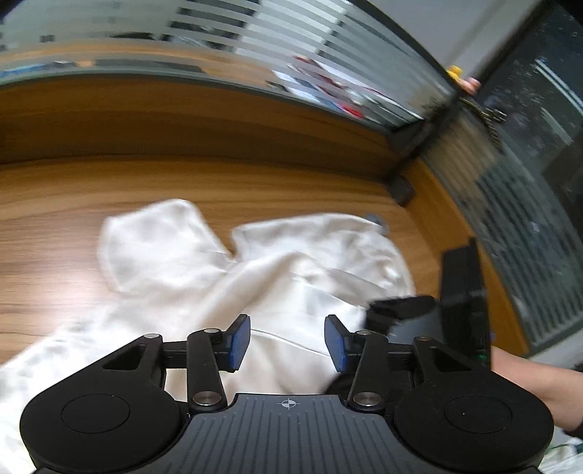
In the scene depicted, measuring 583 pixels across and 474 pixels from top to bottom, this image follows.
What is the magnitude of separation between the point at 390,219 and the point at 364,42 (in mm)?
389

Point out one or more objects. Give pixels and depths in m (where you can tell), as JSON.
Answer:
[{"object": "wooden table", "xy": [255, 179], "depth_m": 0.453}, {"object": "striped glass partition", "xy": [255, 47]}, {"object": "black box", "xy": [401, 190], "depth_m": 0.653}, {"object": "small grey fitting", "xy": [375, 221]}, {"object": "crumpled white satin garment", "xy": [277, 277], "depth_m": 0.335}]

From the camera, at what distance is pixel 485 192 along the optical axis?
502 mm

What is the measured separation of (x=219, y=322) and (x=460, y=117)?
674 millimetres

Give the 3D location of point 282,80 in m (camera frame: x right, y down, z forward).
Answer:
(-0.011, -0.272, 0.369)

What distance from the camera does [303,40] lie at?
1.020ft

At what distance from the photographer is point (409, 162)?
2.094 feet

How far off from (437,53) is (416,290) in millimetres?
1255

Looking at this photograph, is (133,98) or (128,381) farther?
(133,98)

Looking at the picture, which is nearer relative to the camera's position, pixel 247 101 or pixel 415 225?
pixel 247 101

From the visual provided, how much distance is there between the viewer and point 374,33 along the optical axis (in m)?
0.32

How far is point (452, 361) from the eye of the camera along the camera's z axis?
74 millimetres

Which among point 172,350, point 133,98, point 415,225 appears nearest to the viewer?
point 172,350

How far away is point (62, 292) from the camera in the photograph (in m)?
0.21

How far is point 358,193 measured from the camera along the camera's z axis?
0.59 m

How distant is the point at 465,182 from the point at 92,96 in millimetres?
739

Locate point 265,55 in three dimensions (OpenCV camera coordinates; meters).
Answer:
(-0.034, -0.285, 0.318)

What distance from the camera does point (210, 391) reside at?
63 millimetres
